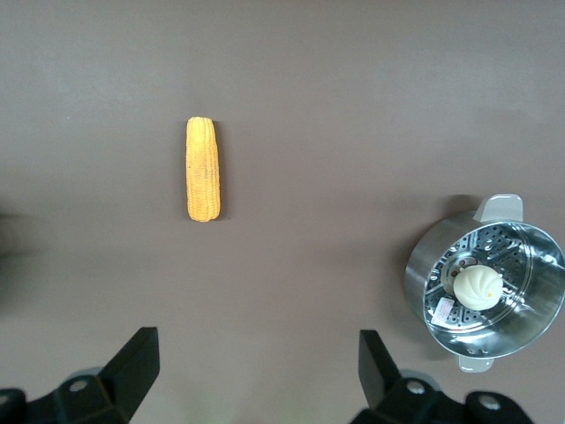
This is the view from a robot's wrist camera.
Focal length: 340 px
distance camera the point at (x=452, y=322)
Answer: Around 62.9 centimetres.
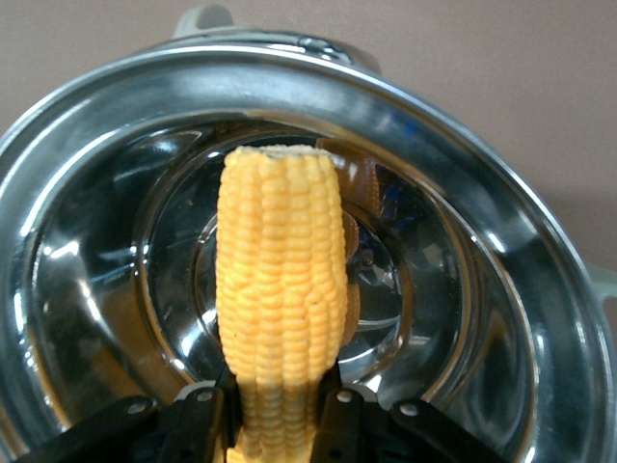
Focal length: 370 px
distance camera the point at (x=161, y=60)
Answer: Around 11.2 centimetres.
